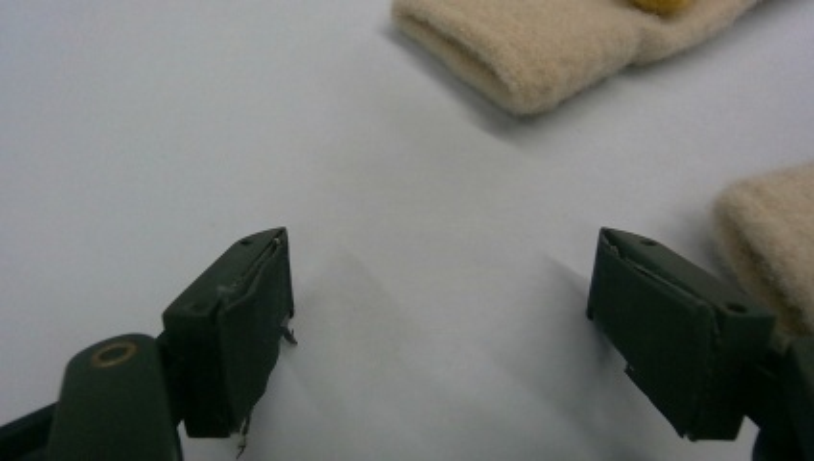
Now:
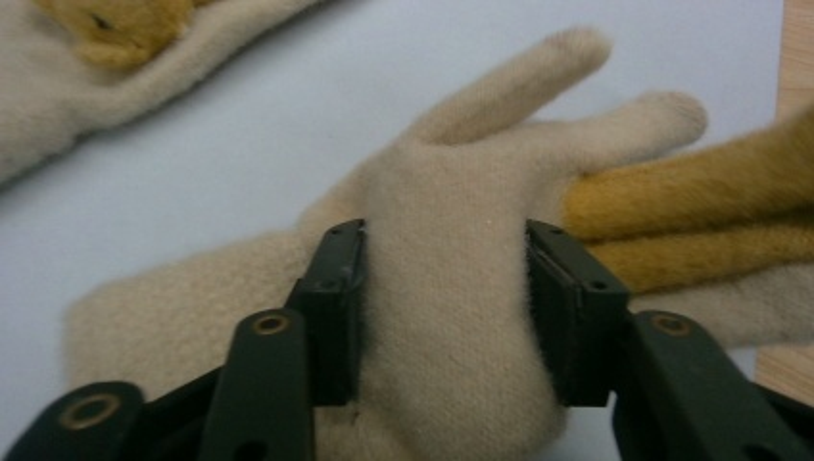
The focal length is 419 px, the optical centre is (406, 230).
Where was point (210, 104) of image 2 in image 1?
[715, 59]
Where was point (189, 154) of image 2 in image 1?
[714, 98]
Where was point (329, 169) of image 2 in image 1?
out of view
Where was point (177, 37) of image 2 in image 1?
out of view
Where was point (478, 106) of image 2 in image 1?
out of view
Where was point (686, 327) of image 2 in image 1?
on the gripper
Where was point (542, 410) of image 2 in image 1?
moved
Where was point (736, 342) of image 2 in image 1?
out of view
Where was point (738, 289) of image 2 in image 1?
out of view
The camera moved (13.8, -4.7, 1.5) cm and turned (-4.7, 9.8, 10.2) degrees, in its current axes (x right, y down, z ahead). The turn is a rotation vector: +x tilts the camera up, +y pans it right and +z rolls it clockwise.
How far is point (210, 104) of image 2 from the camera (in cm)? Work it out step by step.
Same point in image 1: (715, 59)
Lens distortion: small
Corrected for the turn = (715, 59) rotated by (4.7, -9.8, -10.2) degrees = (591, -7)
Disparity in x = 591 - 210 = 381 px
Pixels from centre = 591 - 406 = 185 px
Depth = (focal length * move right - pixels from centre * move ahead) / disparity = (419 * 13.8 - 185 * 1.5) / 381 = (5782.2 - 277.5) / 381 = 5504.7 / 381 = 14.4 cm
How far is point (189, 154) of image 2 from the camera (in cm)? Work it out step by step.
Same point in image 1: (714, 98)
Lens distortion: small
Corrected for the turn = (714, 98) rotated by (4.7, -9.8, -10.2) degrees = (595, 31)
Disparity in x = 595 - 189 = 406 px
Pixels from centre = 595 - 406 = 189 px
Depth = (focal length * move right - pixels from centre * move ahead) / disparity = (419 * 13.8 - 189 * 1.5) / 406 = (5782.2 - 283.5) / 406 = 5498.7 / 406 = 13.5 cm
